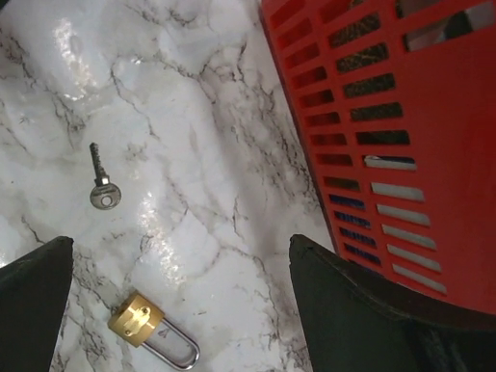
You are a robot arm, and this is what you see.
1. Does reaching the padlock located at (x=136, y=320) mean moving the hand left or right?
Left
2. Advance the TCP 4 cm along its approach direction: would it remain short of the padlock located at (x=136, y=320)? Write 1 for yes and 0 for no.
0
